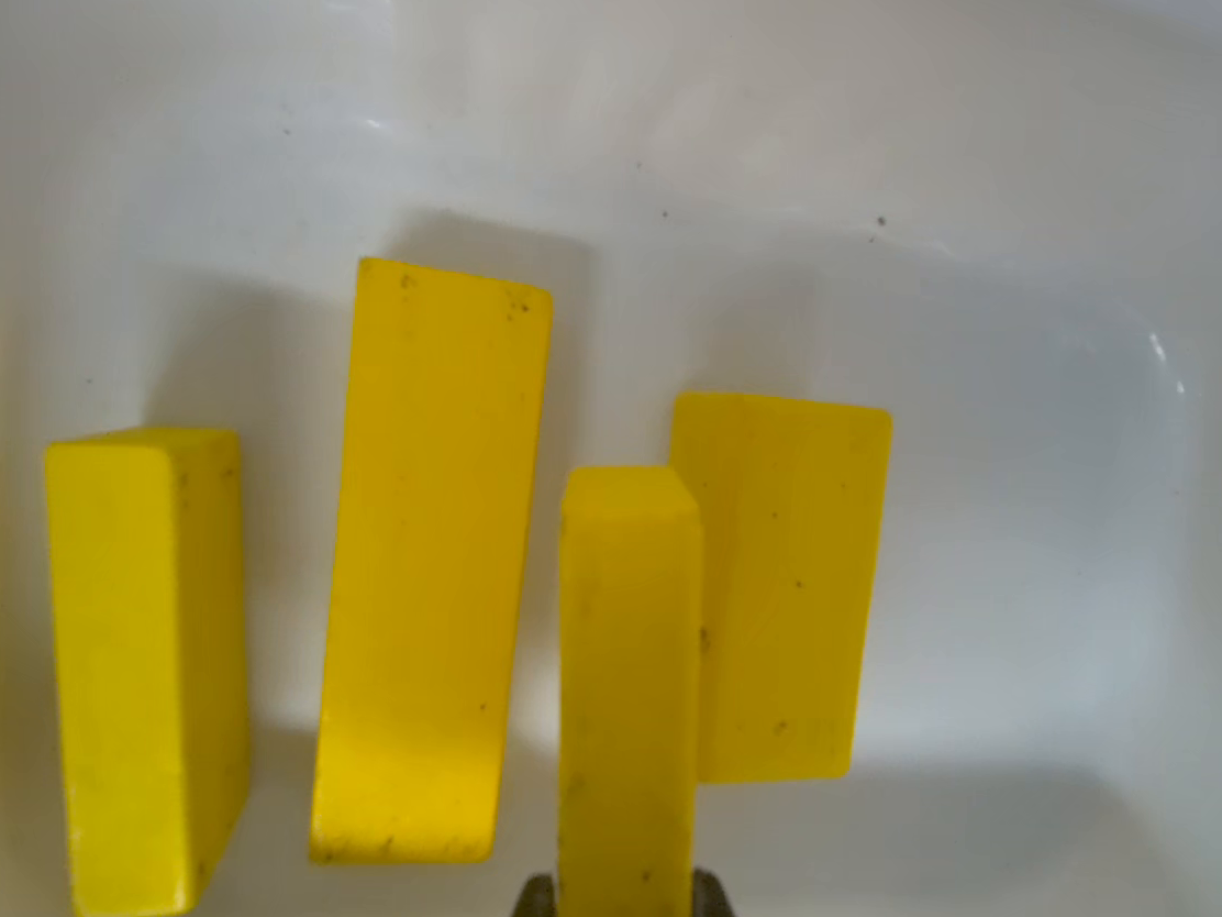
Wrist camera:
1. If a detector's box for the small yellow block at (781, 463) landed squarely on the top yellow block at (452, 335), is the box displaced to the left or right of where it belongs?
Left.
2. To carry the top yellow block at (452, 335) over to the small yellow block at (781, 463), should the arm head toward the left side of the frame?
No.
